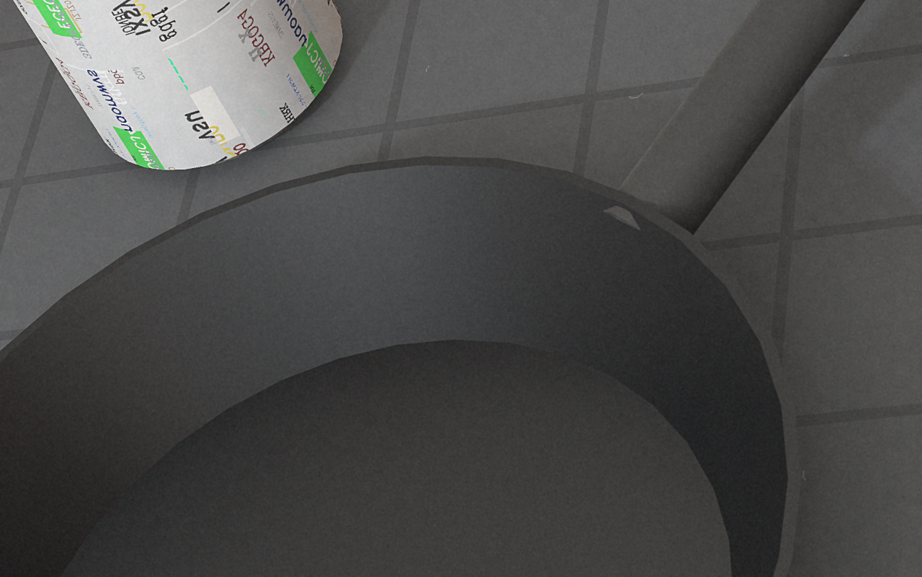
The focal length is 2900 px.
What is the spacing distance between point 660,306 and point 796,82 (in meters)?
0.065

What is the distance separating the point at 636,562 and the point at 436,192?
0.373 ft

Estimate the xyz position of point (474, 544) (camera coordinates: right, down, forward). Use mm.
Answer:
(3, 62, 704)

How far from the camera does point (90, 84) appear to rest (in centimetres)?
80.9

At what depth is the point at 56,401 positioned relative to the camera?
0.749m

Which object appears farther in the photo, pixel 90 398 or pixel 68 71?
pixel 68 71

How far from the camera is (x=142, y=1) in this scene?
0.778 meters

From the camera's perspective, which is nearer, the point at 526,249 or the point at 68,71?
the point at 526,249

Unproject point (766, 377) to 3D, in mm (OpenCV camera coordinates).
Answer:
(69, 20, 655)

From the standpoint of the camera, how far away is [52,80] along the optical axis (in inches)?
34.76

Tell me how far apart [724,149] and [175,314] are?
0.153m

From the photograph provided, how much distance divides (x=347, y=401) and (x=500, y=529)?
0.066 m

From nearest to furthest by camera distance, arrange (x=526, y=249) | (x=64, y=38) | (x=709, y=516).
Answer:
(x=709, y=516)
(x=526, y=249)
(x=64, y=38)

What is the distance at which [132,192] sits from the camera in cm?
83.7

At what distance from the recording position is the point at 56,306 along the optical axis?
74.9 centimetres

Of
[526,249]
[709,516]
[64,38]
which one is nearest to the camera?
[709,516]

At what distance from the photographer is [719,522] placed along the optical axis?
2.238ft

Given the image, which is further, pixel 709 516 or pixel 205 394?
pixel 205 394

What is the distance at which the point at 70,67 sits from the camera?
808mm

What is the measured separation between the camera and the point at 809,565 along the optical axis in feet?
2.200

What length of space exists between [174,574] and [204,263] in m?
0.082

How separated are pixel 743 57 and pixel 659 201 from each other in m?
0.042

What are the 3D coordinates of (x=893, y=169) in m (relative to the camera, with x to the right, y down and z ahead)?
(0.110, -0.030, 0.740)
